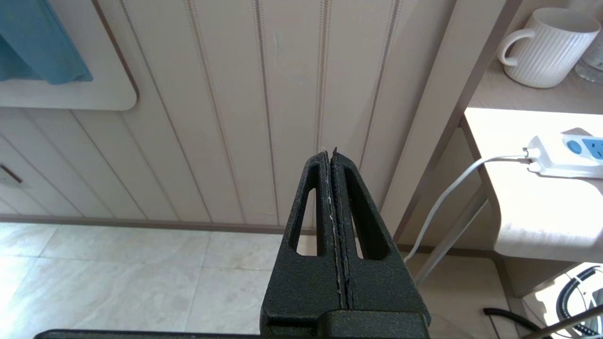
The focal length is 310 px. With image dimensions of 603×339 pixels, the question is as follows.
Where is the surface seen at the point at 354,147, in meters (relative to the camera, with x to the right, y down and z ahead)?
(0.144, -0.068, 0.831)

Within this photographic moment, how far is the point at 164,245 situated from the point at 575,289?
57.61 inches

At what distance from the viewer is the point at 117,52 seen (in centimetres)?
67.3

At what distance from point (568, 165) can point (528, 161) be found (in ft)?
0.135

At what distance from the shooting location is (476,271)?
3.472 feet

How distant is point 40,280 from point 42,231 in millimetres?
239

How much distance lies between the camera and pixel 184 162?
0.961 m

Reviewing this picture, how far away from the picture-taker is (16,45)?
25.61 inches

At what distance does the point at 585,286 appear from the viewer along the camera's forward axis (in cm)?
97.9

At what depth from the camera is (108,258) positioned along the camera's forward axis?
3.986 ft

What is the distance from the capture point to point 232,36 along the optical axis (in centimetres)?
62.9

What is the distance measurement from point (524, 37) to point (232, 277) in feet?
3.453

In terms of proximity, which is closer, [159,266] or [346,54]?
[346,54]

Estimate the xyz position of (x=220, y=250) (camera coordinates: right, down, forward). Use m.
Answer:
(-0.314, 0.302, 1.187)

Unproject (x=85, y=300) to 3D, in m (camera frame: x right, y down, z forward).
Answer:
(-0.791, 0.468, 1.109)

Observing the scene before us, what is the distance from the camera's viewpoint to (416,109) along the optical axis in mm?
714

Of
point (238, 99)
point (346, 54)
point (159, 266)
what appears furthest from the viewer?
point (159, 266)

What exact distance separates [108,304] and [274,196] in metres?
0.721

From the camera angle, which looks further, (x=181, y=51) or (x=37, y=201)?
(x=37, y=201)

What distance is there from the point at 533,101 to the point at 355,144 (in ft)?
1.342

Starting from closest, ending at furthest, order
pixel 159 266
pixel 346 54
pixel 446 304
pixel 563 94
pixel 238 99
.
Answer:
1. pixel 563 94
2. pixel 346 54
3. pixel 238 99
4. pixel 446 304
5. pixel 159 266

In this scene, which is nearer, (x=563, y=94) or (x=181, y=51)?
(x=563, y=94)

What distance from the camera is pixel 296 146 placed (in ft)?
2.802
